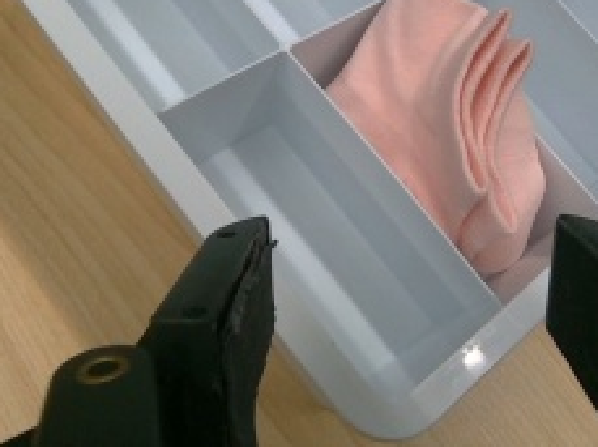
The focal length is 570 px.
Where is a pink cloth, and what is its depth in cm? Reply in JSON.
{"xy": [458, 126], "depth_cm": 18.3}
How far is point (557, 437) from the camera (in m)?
0.229
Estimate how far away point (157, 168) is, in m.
0.144
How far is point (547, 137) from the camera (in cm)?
27.9
